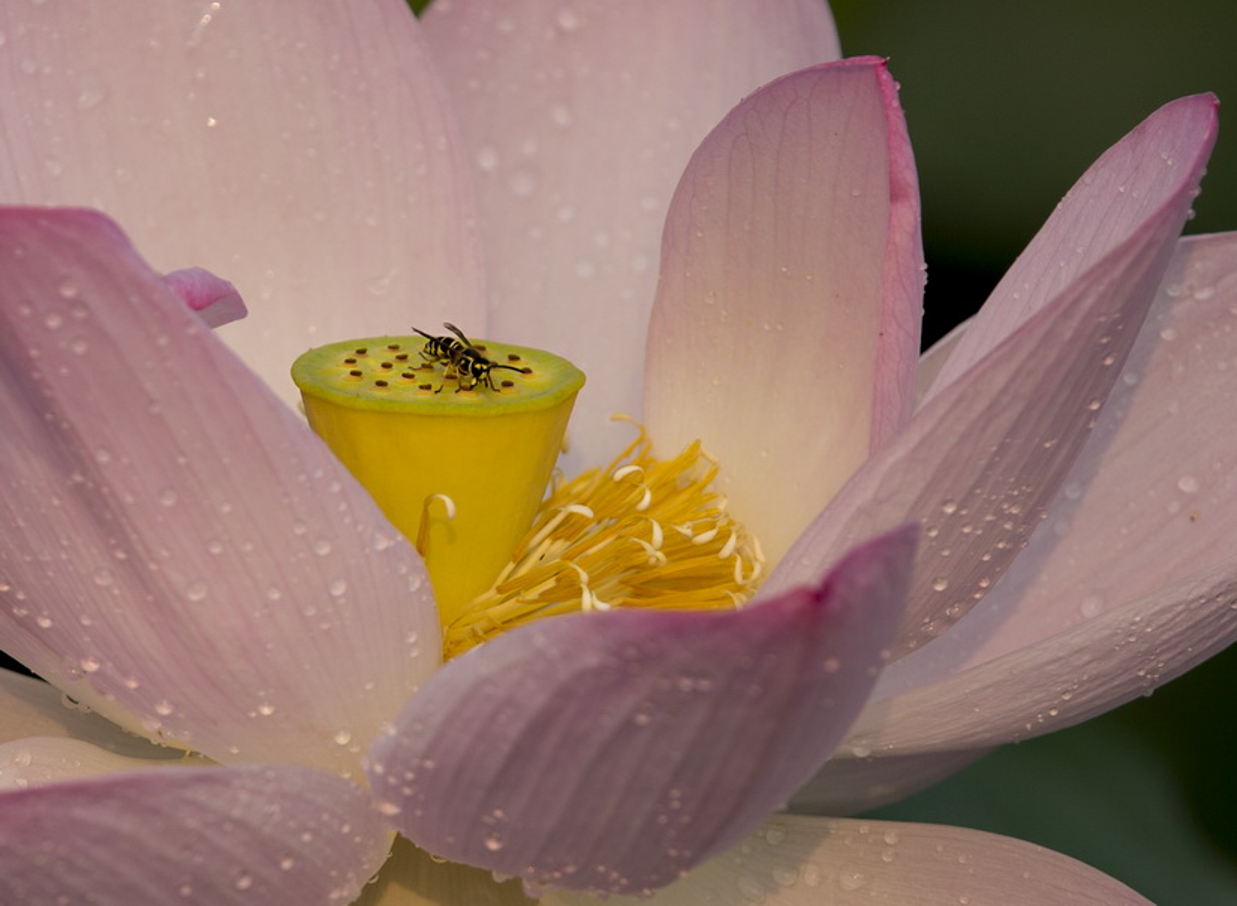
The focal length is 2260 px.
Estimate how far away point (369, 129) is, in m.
0.269
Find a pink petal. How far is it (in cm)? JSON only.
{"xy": [1008, 417], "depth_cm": 19.8}
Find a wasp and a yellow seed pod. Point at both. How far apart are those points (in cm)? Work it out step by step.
Wasp: pixel (460, 358), depth ≈ 23.5 cm
Yellow seed pod: pixel (445, 444), depth ≈ 23.0 cm
Difference in the image plane ≈ 0.9 cm
Depth difference = 23.5 - 23.0 = 0.5 cm
Distance = √(difference in the image plane² + depth difference²) = √(0.9² + 0.5²) = 1.0 cm
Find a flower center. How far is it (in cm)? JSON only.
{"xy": [499, 473], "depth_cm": 23.4}
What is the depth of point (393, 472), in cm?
23.2
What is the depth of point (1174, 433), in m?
0.248
